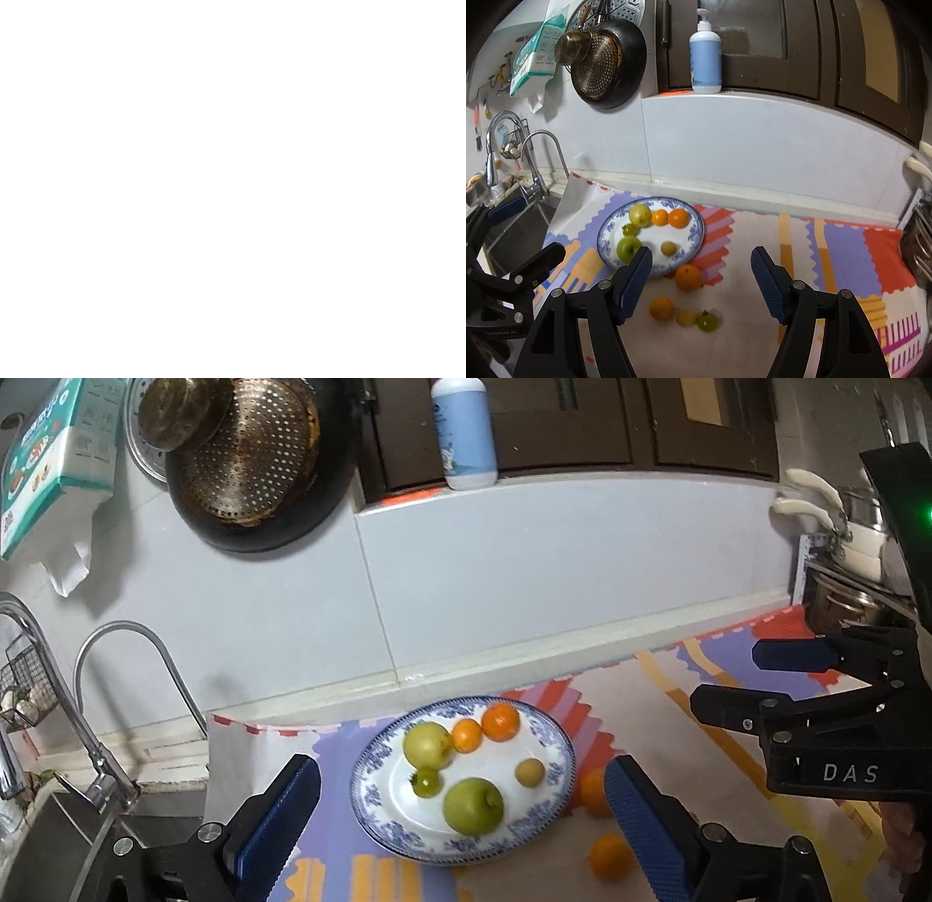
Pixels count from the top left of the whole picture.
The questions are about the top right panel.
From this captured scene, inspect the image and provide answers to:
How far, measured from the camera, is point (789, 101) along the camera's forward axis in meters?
0.27

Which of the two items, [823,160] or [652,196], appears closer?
[823,160]

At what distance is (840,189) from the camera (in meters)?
0.31

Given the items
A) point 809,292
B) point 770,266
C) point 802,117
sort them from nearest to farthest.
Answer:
point 809,292 → point 770,266 → point 802,117

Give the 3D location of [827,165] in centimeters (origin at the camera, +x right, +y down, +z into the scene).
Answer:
(25.3, -6.9, 29.2)

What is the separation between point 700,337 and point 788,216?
0.976 feet

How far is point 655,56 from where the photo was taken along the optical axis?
307 mm

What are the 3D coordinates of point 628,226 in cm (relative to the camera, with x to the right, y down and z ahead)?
(-14.6, 5.2, 33.0)

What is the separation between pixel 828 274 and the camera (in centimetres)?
24.5

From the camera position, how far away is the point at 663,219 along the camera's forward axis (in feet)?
1.17

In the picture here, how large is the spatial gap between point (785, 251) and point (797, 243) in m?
0.04

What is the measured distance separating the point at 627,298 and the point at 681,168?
13.54 inches

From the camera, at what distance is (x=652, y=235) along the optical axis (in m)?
0.34

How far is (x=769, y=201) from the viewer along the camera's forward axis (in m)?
0.36

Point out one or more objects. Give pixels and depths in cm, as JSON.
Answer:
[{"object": "small green fruit", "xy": [706, 321], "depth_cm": 18.8}, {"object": "green apple", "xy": [628, 248], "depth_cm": 26.3}, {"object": "blue-and-white plate", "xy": [603, 247], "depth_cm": 29.9}, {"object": "soap bottle", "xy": [706, 58], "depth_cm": 24.9}, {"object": "small yellow fruit", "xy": [687, 317], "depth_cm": 19.5}]

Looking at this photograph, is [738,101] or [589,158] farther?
[589,158]

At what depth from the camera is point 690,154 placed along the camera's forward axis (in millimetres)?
369

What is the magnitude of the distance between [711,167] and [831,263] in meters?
0.32
